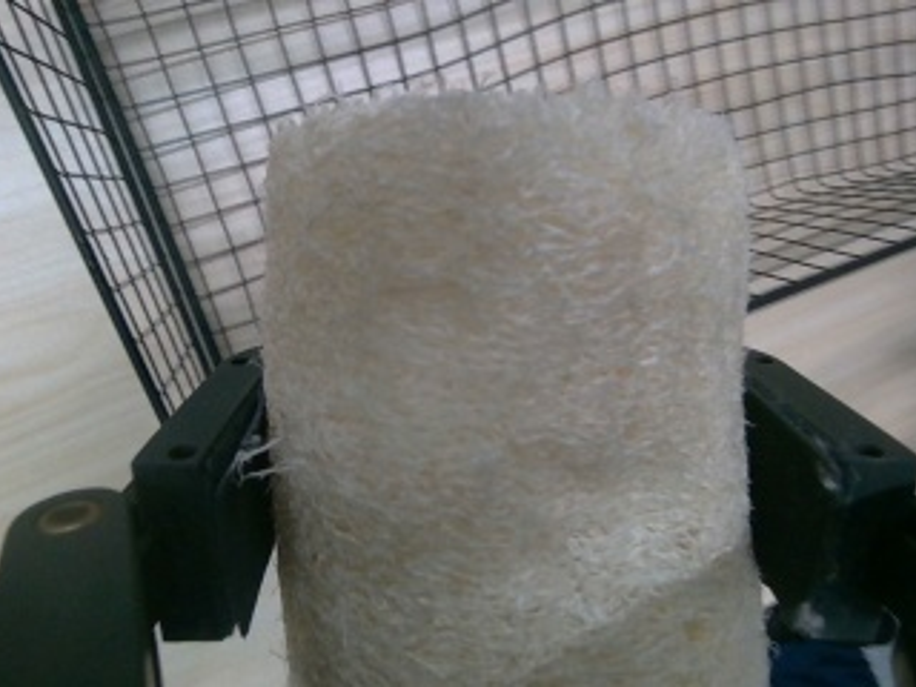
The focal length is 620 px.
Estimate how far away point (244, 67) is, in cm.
20.8
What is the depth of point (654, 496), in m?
0.066
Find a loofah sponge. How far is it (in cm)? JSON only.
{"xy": [508, 230], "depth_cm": 6.1}
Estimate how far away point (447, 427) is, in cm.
6.4
